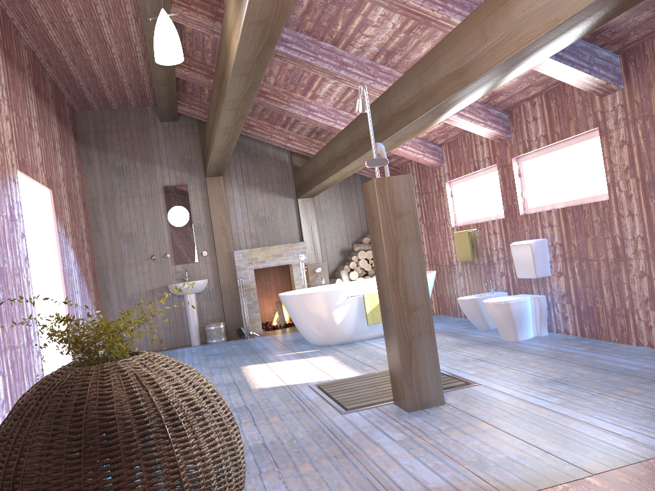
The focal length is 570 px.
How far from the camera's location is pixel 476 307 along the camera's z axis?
19.8ft

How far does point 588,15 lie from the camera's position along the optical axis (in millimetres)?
2643

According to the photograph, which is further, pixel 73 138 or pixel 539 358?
pixel 73 138

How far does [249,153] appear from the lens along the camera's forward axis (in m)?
8.86

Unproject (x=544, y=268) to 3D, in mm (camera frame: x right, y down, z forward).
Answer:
(2035, 219, 5332)

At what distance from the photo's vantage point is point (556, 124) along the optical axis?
5.00 metres

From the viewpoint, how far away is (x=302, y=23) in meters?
5.04

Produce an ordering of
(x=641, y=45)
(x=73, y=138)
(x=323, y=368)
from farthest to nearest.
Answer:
1. (x=73, y=138)
2. (x=323, y=368)
3. (x=641, y=45)

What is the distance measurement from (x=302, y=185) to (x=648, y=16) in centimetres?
536

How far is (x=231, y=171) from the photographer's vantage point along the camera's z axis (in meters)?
8.78

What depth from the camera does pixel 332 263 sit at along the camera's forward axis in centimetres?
910

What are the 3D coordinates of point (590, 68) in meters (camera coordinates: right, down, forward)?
(1.92, -1.29, 4.14)

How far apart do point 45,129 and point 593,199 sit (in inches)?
218

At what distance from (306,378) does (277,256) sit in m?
3.91

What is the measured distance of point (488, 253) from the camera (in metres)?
6.43

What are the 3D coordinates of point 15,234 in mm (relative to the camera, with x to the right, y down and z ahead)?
(-2510, -90, 4566)

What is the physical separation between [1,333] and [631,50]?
489 cm

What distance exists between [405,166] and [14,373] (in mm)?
5912

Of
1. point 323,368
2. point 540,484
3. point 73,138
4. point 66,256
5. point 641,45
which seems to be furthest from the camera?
point 73,138

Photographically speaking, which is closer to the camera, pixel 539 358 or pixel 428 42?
pixel 539 358

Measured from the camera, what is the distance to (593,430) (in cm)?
280

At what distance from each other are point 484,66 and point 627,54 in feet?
4.86

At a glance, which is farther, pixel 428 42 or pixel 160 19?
pixel 428 42
